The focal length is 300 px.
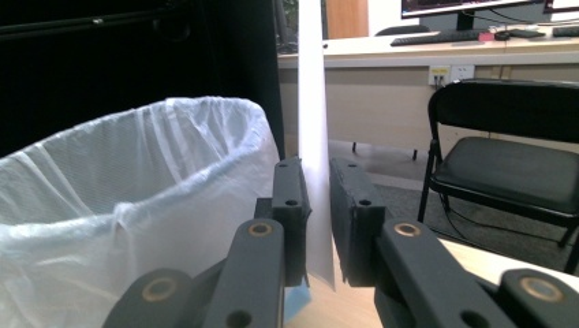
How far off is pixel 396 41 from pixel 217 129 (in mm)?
1501

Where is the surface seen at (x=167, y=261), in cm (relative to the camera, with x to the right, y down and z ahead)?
(-6.7, 5.4, 16.3)

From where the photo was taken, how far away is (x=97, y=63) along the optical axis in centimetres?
115.9

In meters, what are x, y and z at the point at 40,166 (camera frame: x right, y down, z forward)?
(-0.235, 0.001, 0.278)

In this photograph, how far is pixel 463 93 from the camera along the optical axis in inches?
32.27

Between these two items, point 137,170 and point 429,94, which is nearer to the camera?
point 137,170

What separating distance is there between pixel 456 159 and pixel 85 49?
4.768 ft

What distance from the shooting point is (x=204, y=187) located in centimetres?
17.1

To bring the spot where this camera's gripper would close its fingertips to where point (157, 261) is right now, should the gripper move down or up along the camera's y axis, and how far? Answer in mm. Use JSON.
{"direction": "down", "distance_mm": 44}

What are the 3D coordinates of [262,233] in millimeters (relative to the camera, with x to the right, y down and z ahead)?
(-6, 16, 71)

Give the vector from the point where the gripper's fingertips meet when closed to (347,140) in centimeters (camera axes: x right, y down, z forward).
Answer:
(34.9, -15.6, 167.8)

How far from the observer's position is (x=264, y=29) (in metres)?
1.29

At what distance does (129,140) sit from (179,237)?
22.4cm

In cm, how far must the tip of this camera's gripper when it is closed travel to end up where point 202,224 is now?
8.8

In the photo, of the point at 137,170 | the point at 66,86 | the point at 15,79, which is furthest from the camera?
the point at 66,86

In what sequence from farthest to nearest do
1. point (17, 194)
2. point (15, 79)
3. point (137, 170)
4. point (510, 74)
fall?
point (510, 74), point (15, 79), point (137, 170), point (17, 194)

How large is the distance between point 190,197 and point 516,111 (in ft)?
2.98

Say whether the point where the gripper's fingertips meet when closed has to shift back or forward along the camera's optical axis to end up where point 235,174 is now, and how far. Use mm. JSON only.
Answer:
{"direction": "forward", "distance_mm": 72}

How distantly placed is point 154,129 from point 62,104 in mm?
956

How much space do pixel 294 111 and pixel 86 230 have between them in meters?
1.78

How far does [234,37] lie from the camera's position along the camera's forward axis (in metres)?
1.40

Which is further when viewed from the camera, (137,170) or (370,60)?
(370,60)

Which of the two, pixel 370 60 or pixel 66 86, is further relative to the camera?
pixel 370 60

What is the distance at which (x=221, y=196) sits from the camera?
177mm

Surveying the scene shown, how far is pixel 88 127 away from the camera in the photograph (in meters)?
0.31

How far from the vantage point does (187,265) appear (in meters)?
0.17

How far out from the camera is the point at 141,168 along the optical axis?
0.35 metres
